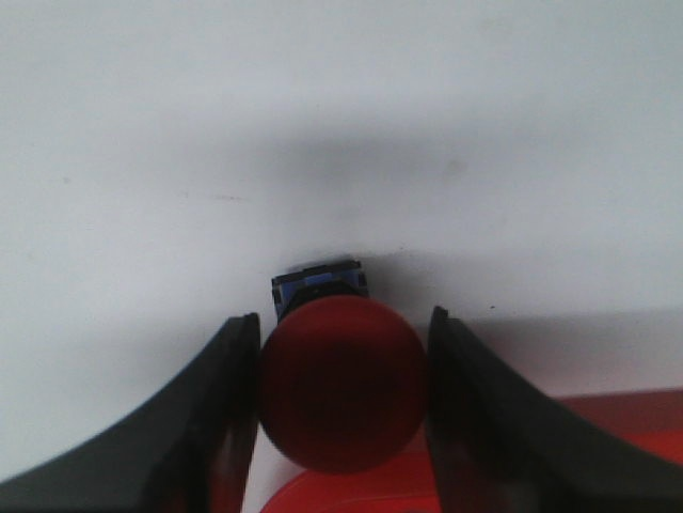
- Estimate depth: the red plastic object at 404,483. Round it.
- 16cm
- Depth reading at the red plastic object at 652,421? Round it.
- 18cm
